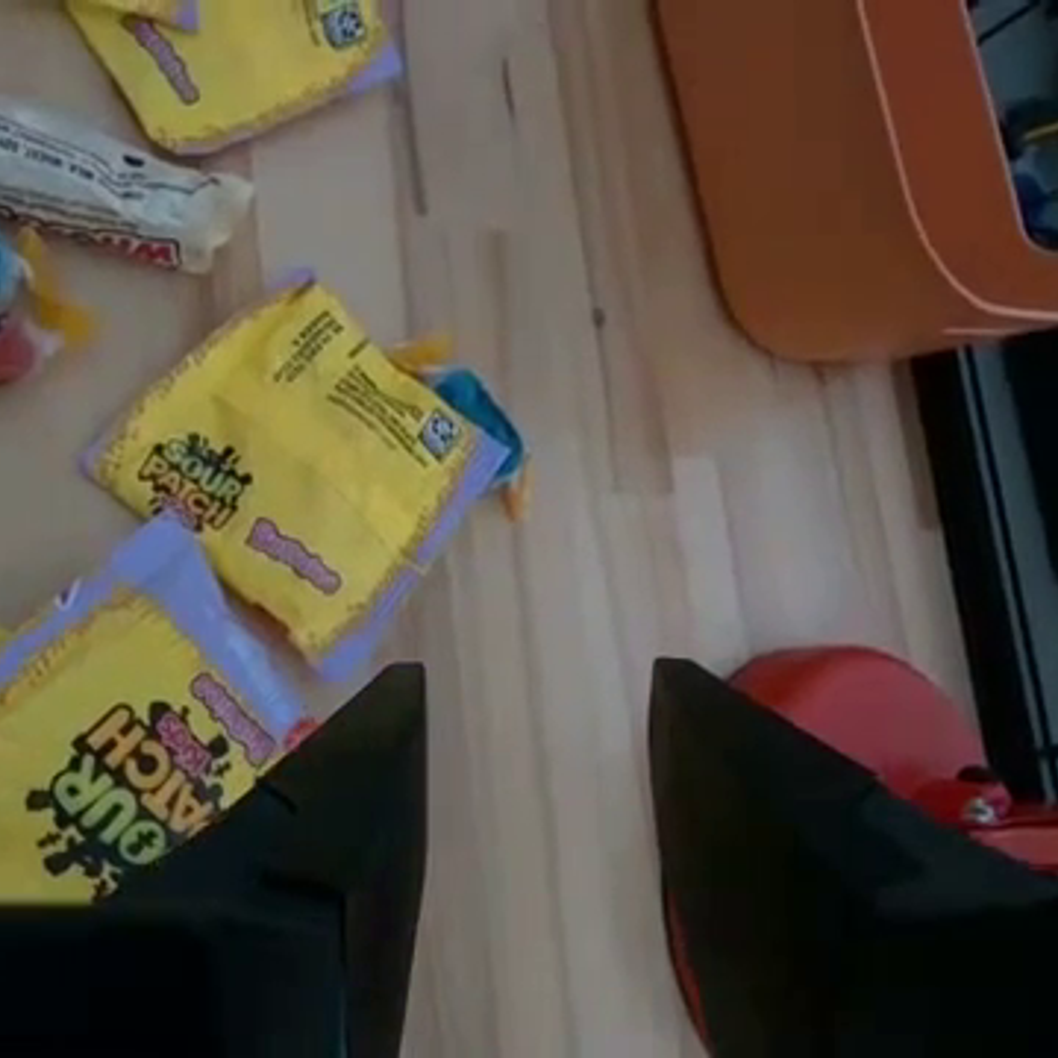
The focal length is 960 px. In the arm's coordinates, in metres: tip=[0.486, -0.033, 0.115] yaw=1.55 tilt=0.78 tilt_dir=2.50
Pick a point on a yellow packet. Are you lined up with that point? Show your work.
Yellow packet: pixel (107, 736)
Spot straight below the gripper: (214, 732)
Gap right in the image ≈ -0.023 m
Gap up in the image ≈ -0.001 m
Image right, in the arm's axes = (cos(yaw), sin(yaw)) = (cos(1.55), sin(1.55)) = (0.021, 1.000)
Image up, in the arm's axes = (-sin(yaw), cos(yaw)) = (-1.000, 0.021)
Move = gap right × image right + gap up × image up = -0.023 × (0.021, 1.000) + (-0.001) × (-1.000, 0.021) = (0.001, -0.023) m
New position = tip + move = (0.486, -0.033) + (0.001, -0.023) = (0.487, -0.056) m
Length of the move = √(0.001² + (-0.023)²) = 0.023 m
Lined up (within 0.02 m)? 0.023 ≥ 0.02, so no
